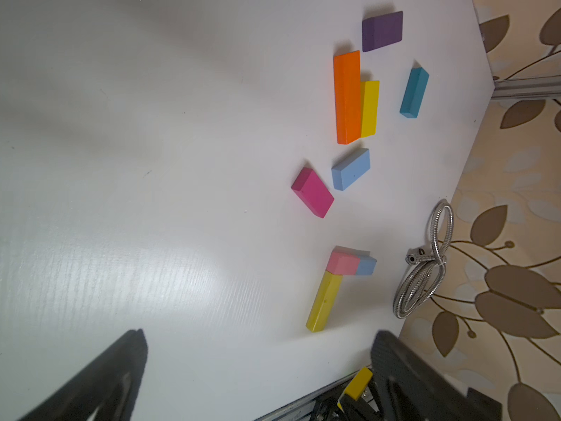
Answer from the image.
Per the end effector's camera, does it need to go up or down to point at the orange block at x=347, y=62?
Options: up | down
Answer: up
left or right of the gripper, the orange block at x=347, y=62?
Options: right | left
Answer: right
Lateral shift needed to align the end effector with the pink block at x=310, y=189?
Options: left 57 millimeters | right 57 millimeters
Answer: right 57 millimeters
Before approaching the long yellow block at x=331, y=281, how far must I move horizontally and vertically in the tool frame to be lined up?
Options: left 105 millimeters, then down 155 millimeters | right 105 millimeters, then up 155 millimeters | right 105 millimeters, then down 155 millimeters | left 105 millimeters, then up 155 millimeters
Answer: right 105 millimeters, then down 155 millimeters
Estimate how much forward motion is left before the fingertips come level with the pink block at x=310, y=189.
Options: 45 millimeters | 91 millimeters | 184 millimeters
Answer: 184 millimeters
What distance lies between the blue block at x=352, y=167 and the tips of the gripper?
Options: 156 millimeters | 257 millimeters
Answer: 257 millimeters
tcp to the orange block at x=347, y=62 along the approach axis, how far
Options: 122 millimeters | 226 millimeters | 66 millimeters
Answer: 226 millimeters
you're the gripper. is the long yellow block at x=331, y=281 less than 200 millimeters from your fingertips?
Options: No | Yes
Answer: No
